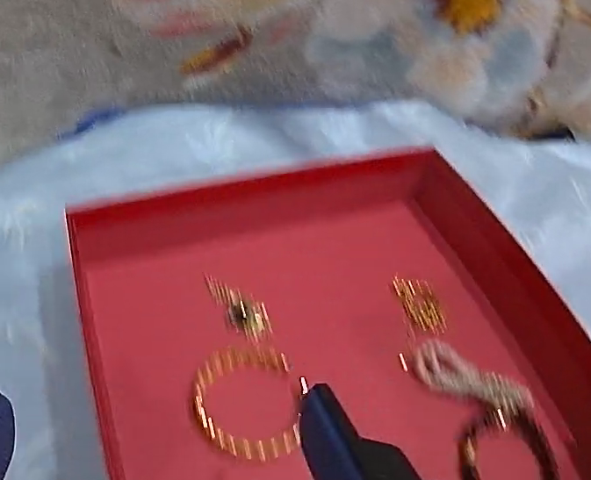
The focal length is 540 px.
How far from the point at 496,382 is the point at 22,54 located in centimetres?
36.1

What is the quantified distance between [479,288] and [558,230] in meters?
0.098

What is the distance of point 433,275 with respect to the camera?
33.6cm

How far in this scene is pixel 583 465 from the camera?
25.0cm

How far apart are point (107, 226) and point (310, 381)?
0.461ft

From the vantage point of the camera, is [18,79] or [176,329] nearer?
[176,329]

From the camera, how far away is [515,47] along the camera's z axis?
0.405 meters

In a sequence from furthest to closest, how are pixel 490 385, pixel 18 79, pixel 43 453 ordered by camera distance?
pixel 18 79 > pixel 490 385 > pixel 43 453

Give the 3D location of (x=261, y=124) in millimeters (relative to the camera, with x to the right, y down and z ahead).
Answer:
(-23, -84, 388)

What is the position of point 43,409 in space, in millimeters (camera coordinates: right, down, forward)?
(-125, 88, 244)

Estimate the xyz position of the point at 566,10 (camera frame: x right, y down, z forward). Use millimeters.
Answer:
(239, -184, 383)

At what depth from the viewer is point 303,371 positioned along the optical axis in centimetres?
27.5

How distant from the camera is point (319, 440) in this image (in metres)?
0.106

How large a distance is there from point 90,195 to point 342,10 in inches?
8.73

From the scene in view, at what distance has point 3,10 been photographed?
293 millimetres

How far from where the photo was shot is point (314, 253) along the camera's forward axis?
33.7 cm

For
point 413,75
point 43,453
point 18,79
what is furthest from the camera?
point 413,75

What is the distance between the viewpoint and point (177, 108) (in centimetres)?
38.5

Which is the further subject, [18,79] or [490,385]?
[18,79]

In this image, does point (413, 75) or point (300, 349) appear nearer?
point (300, 349)

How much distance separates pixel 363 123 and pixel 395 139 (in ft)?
0.088

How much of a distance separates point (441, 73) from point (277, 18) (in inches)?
5.55

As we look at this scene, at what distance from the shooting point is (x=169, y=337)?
10.94 inches
